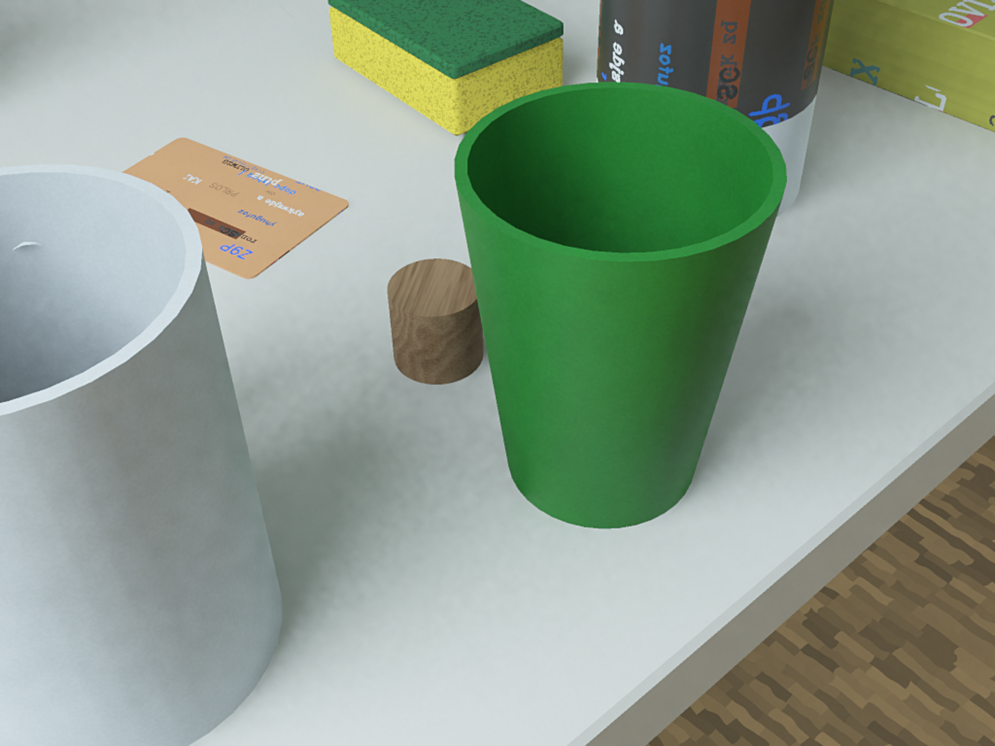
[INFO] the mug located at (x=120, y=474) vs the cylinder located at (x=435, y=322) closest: mug
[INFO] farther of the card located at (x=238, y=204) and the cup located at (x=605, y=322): card
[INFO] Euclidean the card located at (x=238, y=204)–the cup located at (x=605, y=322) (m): 0.214
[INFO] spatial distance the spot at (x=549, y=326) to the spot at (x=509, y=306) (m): 0.011
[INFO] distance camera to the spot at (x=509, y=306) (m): 0.263
